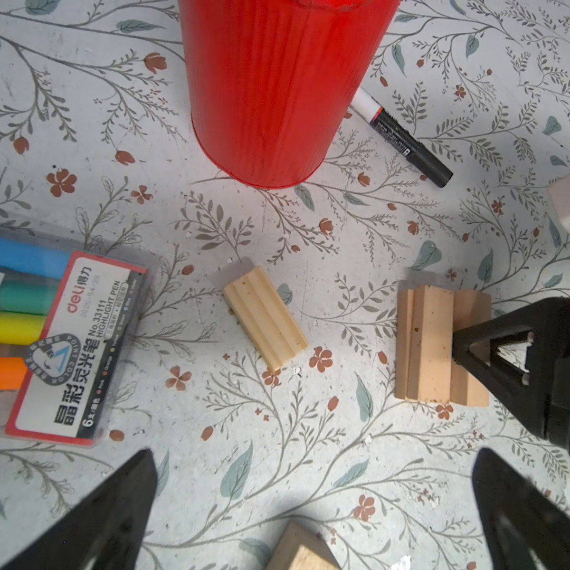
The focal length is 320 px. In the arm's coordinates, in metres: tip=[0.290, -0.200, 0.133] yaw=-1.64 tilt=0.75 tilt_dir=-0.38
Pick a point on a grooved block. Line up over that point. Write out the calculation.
Grooved block: pixel (265, 318)
Spot straight below the gripper: (259, 416)
Gap right in the picture ≈ 0.000 m
Gap up in the picture ≈ 0.057 m
Picture right, in the arm's axes = (cos(yaw), sin(yaw)) = (cos(-1.64), sin(-1.64)) = (-0.069, -0.998)
Picture up, in the arm's axes = (-sin(yaw), cos(yaw)) = (0.998, -0.069)
Move = gap right × picture right + gap up × picture up = 0.000 × (-0.069, -0.998) + 0.057 × (0.998, -0.069) = (0.057, -0.004) m
New position = tip + move = (0.290, -0.200) + (0.057, -0.004) = (0.347, -0.204) m
Length of the move = √(0.057² + (-0.004)²) = 0.057 m
Lined up to begin with (within 0.02 m)? 0.057 ≥ 0.02, so no
